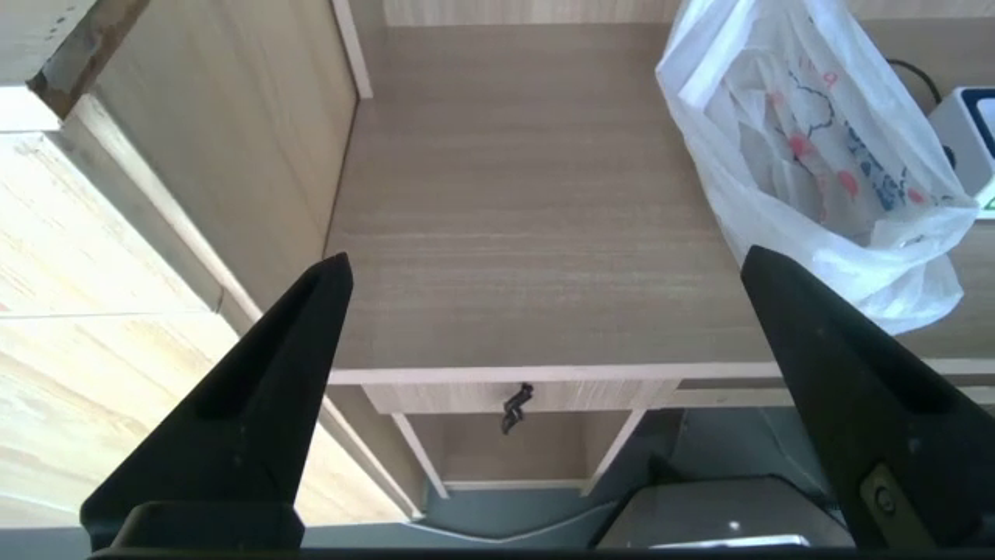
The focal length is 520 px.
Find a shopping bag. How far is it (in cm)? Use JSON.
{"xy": [824, 140], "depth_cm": 48.5}
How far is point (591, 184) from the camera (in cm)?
50.3
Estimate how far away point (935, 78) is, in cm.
59.6
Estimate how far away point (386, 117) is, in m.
0.556
